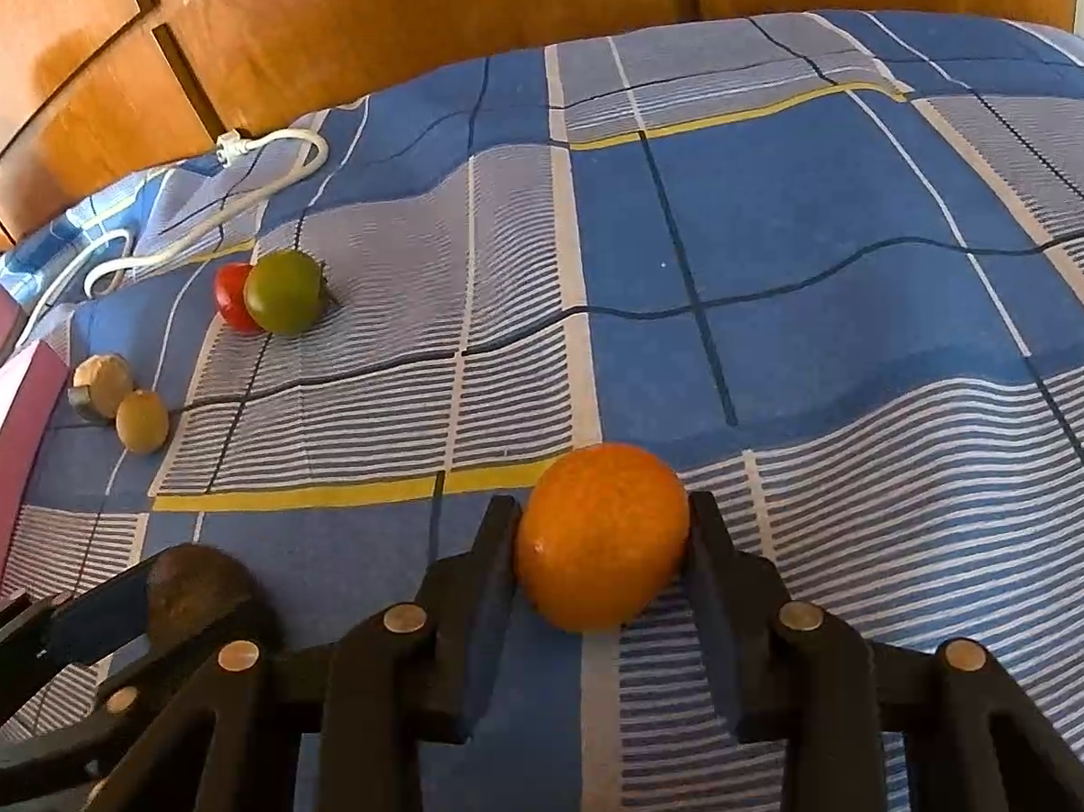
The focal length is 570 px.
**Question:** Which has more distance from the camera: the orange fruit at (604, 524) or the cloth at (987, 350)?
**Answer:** The cloth, I'd say.

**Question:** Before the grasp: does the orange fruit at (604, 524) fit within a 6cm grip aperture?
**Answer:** yes

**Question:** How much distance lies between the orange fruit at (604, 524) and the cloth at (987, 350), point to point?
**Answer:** Estimated: 11.5cm.

